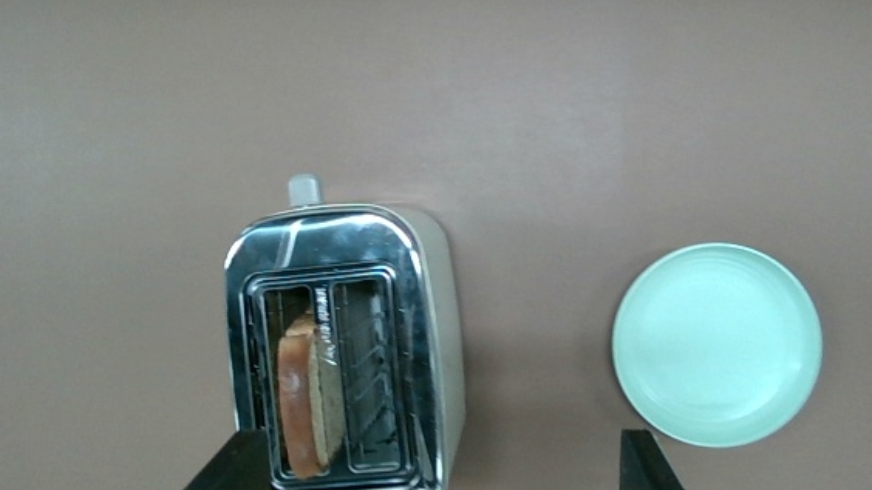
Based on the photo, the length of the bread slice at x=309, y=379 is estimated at 0.11 m.
